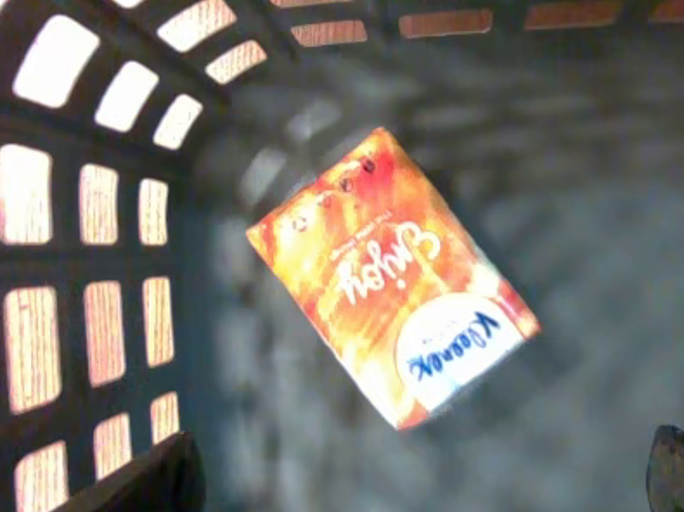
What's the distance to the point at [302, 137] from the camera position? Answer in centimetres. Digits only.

19.3

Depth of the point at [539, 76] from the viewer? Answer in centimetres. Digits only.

17.5

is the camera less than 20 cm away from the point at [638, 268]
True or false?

true

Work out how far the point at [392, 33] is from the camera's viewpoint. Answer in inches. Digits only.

6.5

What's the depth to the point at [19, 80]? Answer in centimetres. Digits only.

12.7

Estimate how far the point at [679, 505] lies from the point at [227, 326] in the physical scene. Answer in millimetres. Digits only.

150

